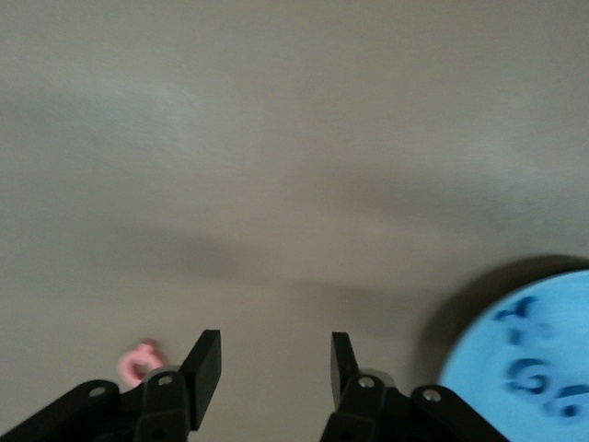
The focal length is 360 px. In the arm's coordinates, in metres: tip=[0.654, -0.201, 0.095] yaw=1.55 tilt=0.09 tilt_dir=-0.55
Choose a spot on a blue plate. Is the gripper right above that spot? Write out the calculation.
Blue plate: at (518, 366)
Where the gripper would land: (289, 287)
Offset right in the picture ≈ 0.165 m
Offset up in the picture ≈ -0.059 m
Picture right, in the arm's axes = (cos(yaw), sin(yaw)) = (cos(1.55), sin(1.55)) = (0.021, 1.000)
Picture up, in the arm's axes = (-sin(yaw), cos(yaw)) = (-1.000, 0.021)
Move = offset right × picture right + offset up × picture up = 0.165 × (0.021, 1.000) + (-0.059) × (-1.000, 0.021) = (0.062, 0.164) m
Goal = tip + move = (0.654, -0.201) + (0.062, 0.164) = (0.716, -0.037) m
Distance to move = √(0.062² + 0.164²) = 0.175 m
Lined up (within 0.02 m)? 0.175 ≥ 0.02, so no
